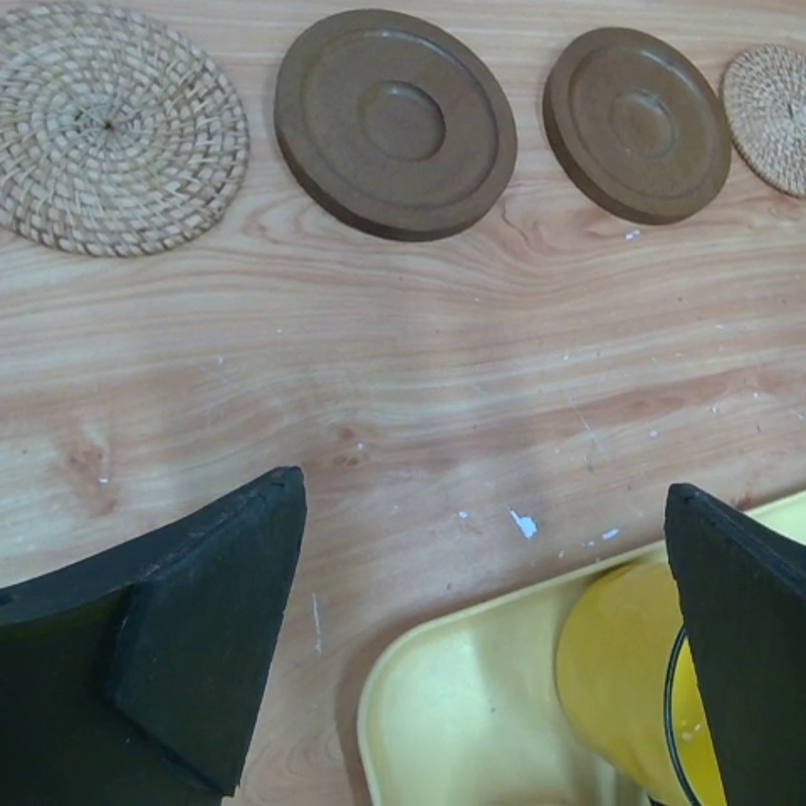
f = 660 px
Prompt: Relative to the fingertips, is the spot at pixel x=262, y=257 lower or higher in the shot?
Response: Higher

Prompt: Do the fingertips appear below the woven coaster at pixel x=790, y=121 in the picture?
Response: Yes

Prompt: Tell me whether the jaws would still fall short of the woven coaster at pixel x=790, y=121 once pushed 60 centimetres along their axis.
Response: No

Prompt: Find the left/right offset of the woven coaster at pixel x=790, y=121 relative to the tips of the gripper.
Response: Right by 17.5 centimetres

